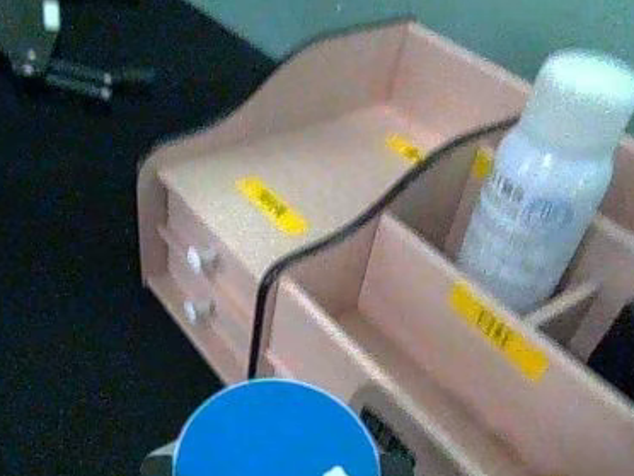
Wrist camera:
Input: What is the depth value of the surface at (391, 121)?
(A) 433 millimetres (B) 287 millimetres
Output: A
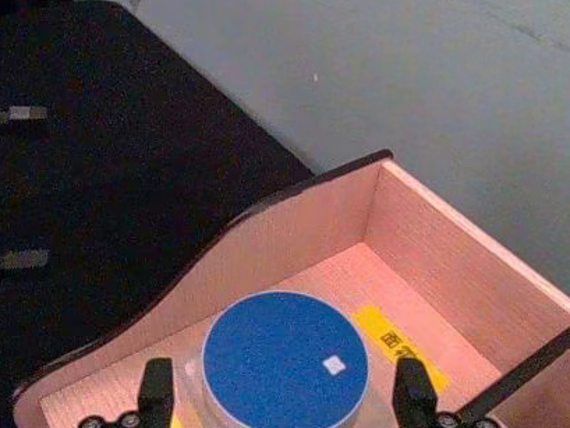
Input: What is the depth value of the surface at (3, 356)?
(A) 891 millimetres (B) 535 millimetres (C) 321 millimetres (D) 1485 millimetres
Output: C
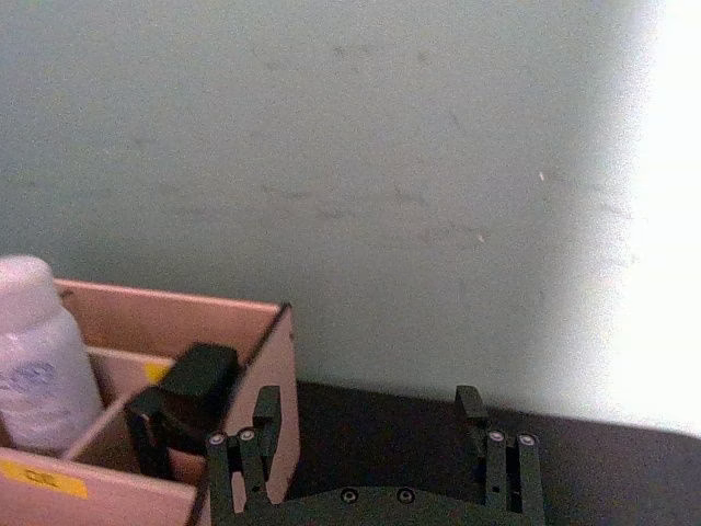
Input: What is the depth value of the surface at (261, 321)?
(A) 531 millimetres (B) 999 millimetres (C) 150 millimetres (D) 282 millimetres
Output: D
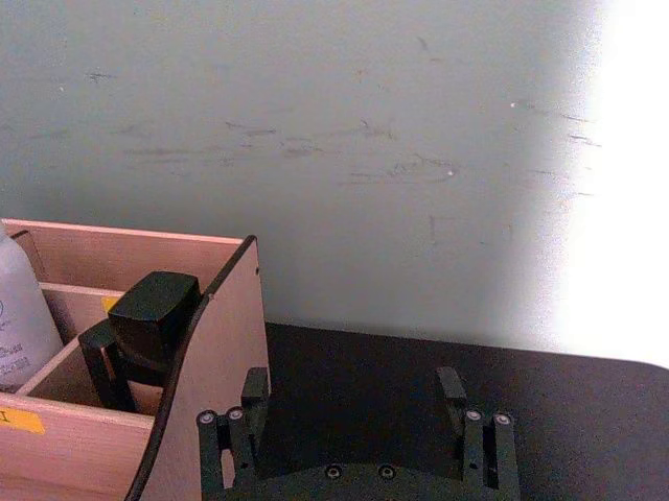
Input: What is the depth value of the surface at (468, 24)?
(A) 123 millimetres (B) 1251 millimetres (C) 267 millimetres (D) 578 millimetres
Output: C
